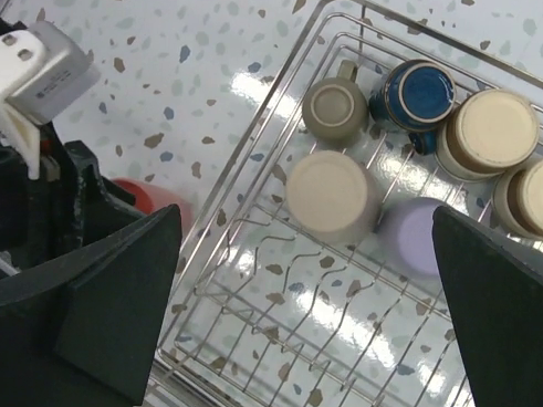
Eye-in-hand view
the dark blue mug at pixel (413,100) fingertip range (centimetres): 24.1
the coral-pink cup at pixel (152,197) axial distance ahead of gripper (centimetres): 14.8
nearest to gripper (the lavender tumbler at pixel (407,221) | the dish rack at pixel (290,326)): lavender tumbler
TCP lateral offset to the coral-pink cup at pixel (152,197) (centimetres): left: 14.2
